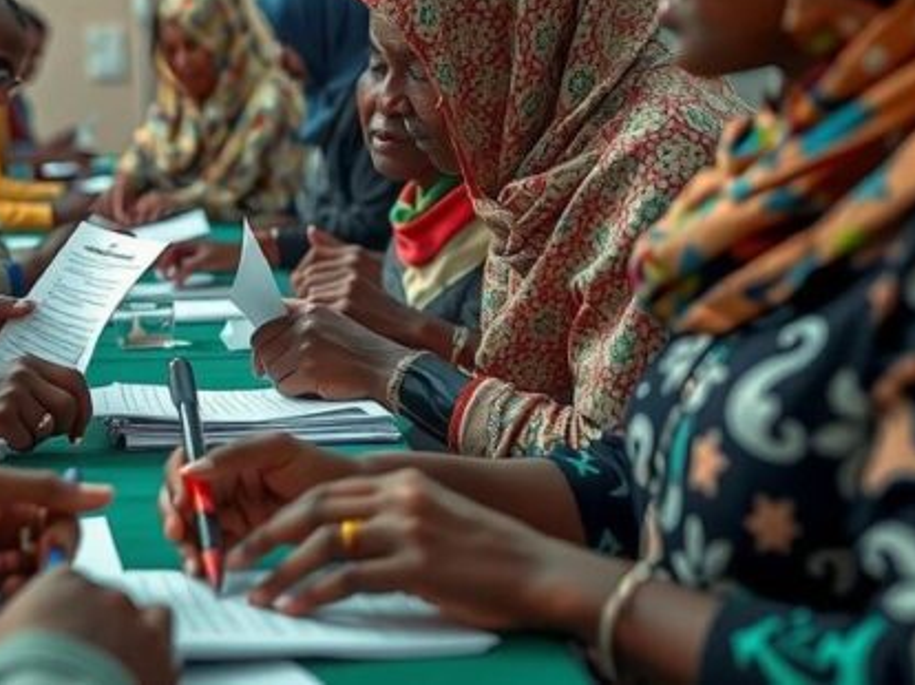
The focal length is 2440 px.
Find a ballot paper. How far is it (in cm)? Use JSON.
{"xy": [297, 633], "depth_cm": 155.1}
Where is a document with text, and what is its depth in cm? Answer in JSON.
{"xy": [76, 297], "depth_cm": 225.7}
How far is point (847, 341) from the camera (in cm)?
144.9
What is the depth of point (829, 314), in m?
1.47
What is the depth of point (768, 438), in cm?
147.6
